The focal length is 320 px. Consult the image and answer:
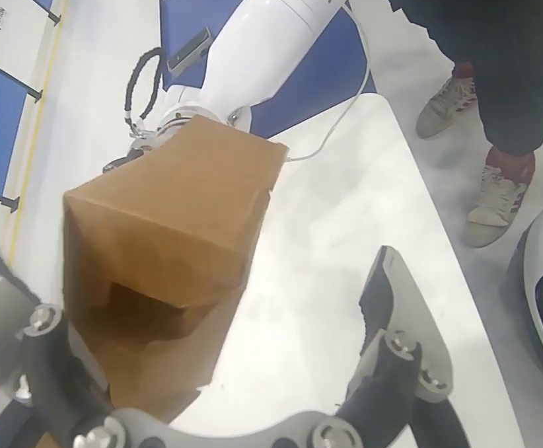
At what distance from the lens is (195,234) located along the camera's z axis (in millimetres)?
125

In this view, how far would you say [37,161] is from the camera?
283.4 centimetres

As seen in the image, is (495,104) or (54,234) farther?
(54,234)

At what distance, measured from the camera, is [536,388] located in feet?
2.83

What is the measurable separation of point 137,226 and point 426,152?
4.271 feet

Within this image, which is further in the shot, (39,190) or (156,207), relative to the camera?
(39,190)

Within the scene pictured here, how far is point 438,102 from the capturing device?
119.6 centimetres

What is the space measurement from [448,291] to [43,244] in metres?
2.76

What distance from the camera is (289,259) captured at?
590mm

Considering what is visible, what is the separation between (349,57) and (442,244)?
435 millimetres

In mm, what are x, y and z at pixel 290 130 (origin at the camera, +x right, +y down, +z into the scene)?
(40, -196, 683)

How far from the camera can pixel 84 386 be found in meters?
0.07

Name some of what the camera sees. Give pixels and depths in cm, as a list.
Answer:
- carton (167,229): 12.3 cm

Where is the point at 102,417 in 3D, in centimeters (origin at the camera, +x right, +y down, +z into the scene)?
(-3.4, 4.0, 5.8)

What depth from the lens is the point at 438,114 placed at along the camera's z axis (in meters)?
1.21

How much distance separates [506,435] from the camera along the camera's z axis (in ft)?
1.27

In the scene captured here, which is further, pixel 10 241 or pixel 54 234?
pixel 10 241

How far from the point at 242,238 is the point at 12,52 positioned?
455.4 cm
